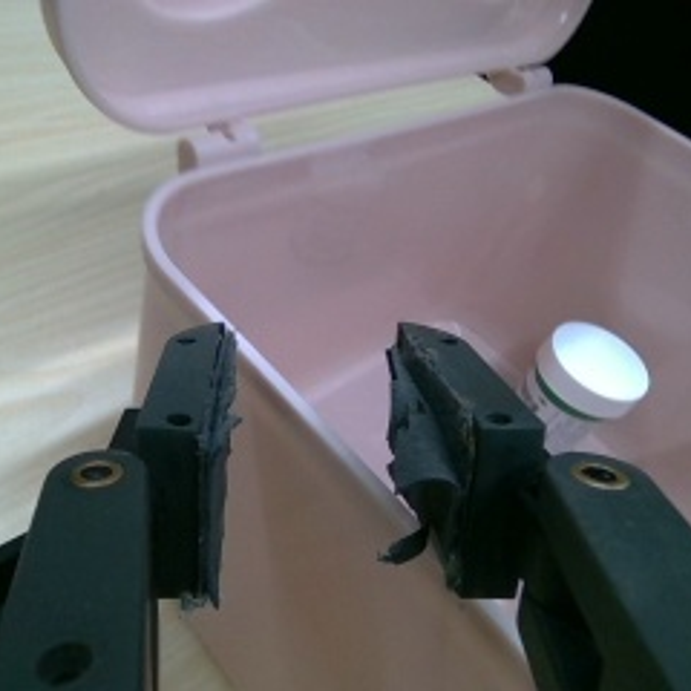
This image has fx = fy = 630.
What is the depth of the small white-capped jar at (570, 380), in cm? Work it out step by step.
Physical span ≈ 3.8 cm
Edge pixels: (538, 348), (609, 419)
Span in the image = sqrt((609 - 538)^2 + (419 - 348)^2) = 100 px
Distance from the camera = focal length * physical span / span in the image = 630 * 3.8 / 100 = 23.9 cm
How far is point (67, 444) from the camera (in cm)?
23.0
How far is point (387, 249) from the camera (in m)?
0.243
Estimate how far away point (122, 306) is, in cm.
28.3
